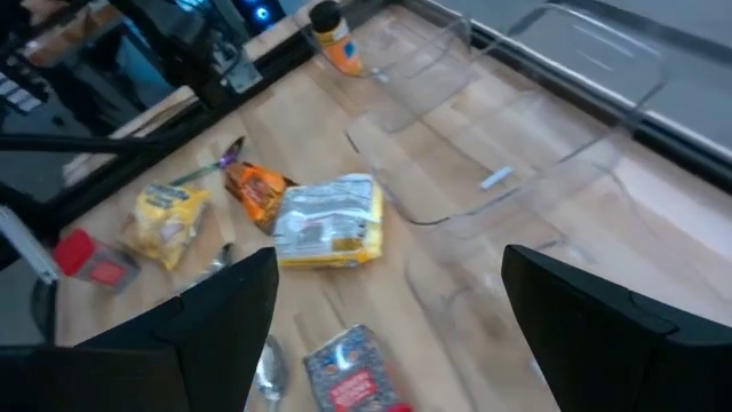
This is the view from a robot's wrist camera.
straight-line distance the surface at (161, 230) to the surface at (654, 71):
22.5 inches.
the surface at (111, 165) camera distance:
26.4 inches.
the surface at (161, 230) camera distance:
19.5 inches.
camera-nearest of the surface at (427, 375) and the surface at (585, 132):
The surface at (427, 375).
